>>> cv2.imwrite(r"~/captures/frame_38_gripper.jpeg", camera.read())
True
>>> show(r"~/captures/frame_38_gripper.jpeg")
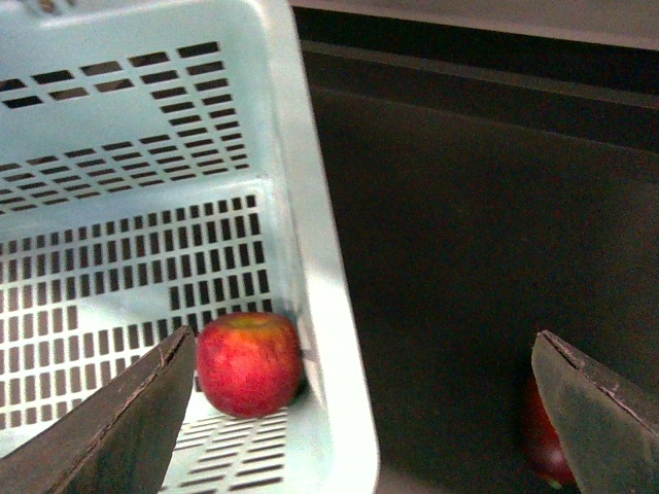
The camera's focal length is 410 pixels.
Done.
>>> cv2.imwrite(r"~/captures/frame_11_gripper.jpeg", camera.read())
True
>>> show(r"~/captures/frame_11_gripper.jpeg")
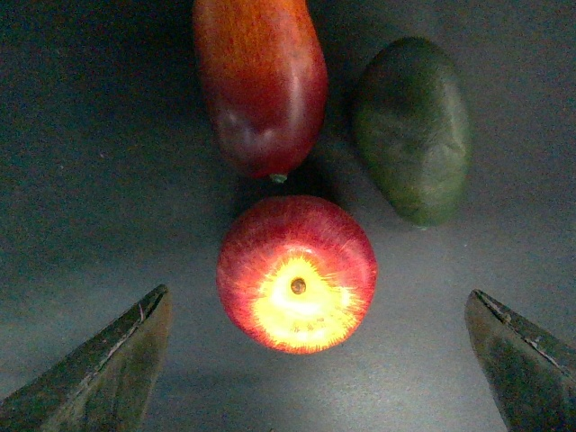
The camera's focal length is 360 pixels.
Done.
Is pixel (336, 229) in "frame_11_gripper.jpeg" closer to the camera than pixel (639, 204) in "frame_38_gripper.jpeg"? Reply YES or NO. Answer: YES
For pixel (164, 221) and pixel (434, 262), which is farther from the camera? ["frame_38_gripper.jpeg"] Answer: pixel (434, 262)
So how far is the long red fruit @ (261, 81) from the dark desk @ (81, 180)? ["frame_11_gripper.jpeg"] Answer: 5.1 in
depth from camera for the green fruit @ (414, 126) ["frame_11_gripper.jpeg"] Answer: 6.4 in
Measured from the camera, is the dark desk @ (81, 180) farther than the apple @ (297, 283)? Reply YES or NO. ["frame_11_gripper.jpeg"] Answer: YES
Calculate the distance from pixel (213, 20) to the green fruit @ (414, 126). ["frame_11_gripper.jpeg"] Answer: 4.0 in
